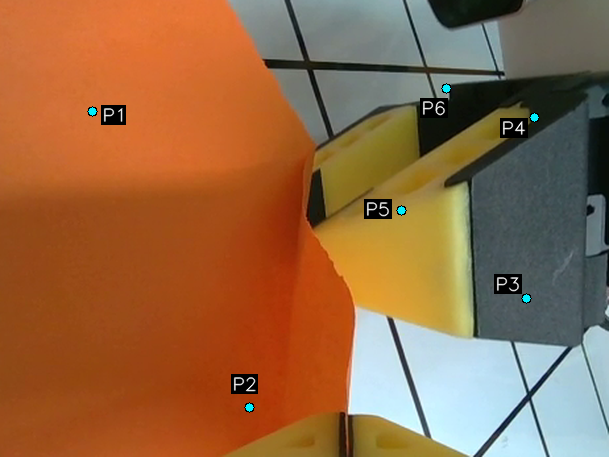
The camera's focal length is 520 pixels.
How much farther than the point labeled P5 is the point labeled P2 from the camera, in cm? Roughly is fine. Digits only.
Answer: 4
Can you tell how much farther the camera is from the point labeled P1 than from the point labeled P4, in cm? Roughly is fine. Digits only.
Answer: 3
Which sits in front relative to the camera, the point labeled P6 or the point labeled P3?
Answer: point labeled P3
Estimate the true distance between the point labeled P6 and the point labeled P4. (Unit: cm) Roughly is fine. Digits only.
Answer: 21
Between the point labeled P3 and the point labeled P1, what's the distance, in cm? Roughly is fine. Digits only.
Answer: 12
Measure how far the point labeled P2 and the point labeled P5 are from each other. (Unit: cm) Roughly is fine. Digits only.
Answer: 8
